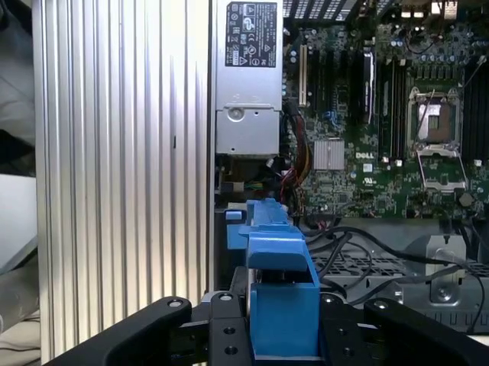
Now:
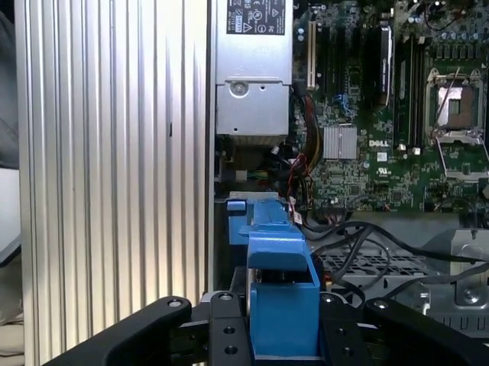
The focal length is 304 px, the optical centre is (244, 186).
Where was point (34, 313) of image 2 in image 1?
[50, 310]
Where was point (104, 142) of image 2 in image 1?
[113, 154]
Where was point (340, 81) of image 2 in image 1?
[329, 99]
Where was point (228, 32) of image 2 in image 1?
[226, 65]
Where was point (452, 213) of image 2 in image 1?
[432, 219]
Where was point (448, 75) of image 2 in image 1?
[428, 94]
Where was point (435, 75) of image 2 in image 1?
[415, 93]
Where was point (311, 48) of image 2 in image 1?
[302, 69]
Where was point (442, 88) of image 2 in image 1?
[422, 105]
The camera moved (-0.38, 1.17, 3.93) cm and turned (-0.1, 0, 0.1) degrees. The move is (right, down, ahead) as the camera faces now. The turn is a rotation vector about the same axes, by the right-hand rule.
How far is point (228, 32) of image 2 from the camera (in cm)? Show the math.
In image 1: (226, 65)
Lens distortion: small
With the camera's turn undone = (226, 65) rotated by (0.1, 0, -0.1) degrees = (226, 64)
Parallax in y = 64 - 32 = 32 px
Pixels from centre = 64 - 186 = -122 px
Depth = (focal length * move down - pixels from centre * move ahead) / parallax = (304 * 1.17 - (-122) * 3.93) / 32 = (355.68 - (-479.46)) / 32 = 835.14 / 32 = 26.1 cm
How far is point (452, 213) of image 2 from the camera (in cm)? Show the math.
In image 1: (432, 219)
Lens distortion: small
With the camera's turn undone = (432, 219) rotated by (0.1, 0, -0.1) degrees = (432, 218)
Parallax in x = 432 - 452 = -20 px
Pixels from centre = 432 - 244 = 188 px
Depth = (focal length * move right - pixels from centre * move ahead) / parallax = (304 * (-0.38) - 188 * 3.93) / (-20) = (-115.52 - 738.84) / (-20) = -854.36 / (-20) = 42.7 cm
